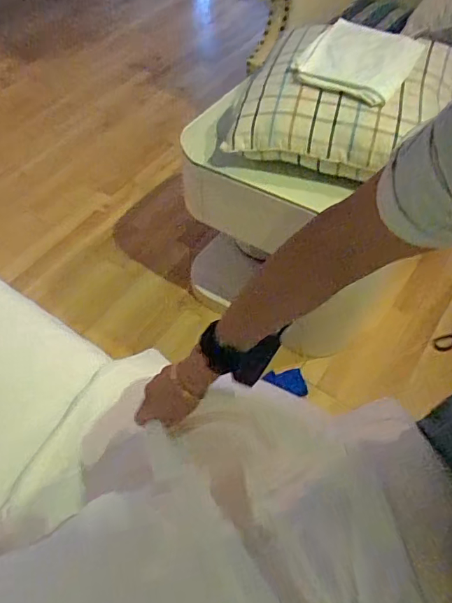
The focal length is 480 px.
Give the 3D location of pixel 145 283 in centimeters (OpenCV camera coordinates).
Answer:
(-25.6, -5.7, 154.1)

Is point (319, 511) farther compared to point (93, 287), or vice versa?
point (93, 287)

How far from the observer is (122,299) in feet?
4.864

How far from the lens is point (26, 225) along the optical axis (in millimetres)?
1775

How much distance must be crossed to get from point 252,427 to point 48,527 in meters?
0.320

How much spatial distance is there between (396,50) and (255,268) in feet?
2.390

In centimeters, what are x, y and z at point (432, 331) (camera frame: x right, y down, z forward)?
(61.5, 8.8, 143.7)

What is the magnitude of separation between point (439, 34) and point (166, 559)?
157.6 cm

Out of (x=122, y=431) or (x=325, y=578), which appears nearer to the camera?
(x=325, y=578)

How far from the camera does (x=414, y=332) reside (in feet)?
4.773

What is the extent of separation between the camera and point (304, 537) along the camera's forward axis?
53.4 cm

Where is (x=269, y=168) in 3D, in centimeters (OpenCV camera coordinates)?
(9.1, -27.6, 100.6)

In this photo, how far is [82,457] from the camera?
704mm

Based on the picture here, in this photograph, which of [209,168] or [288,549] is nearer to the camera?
[288,549]

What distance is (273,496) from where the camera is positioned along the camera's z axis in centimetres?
55.7

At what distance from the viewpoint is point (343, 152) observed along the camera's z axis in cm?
95.5

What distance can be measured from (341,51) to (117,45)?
168.2 cm

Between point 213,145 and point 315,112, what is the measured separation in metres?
0.247

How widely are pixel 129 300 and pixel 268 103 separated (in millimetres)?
753

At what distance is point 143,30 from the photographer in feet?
8.080

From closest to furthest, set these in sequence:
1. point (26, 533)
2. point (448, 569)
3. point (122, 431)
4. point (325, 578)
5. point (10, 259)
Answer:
point (325, 578) → point (448, 569) → point (26, 533) → point (122, 431) → point (10, 259)

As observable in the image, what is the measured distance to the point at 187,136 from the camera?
3.550ft

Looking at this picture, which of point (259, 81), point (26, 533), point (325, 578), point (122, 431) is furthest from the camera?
point (259, 81)
